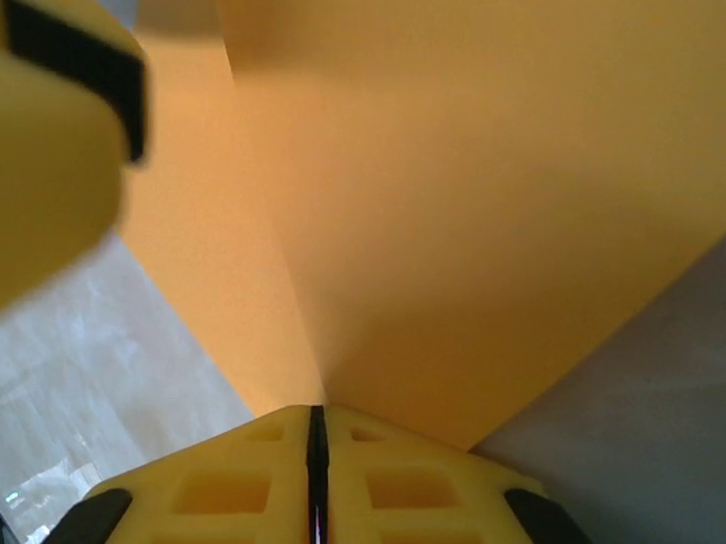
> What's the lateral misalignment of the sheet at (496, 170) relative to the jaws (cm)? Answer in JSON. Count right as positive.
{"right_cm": 2.0}
